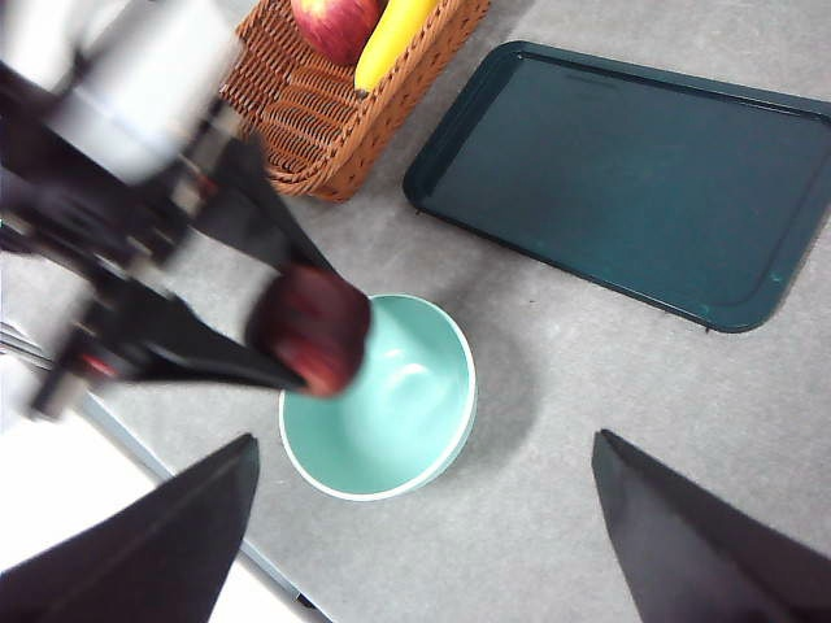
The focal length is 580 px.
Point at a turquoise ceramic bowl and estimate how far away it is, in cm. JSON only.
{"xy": [377, 441], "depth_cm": 37.6}
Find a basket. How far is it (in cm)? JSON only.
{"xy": [281, 70], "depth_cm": 53.6}
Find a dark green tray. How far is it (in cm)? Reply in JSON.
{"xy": [677, 188], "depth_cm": 37.2}
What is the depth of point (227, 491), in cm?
10.5
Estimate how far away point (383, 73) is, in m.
0.442
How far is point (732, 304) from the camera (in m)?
0.330
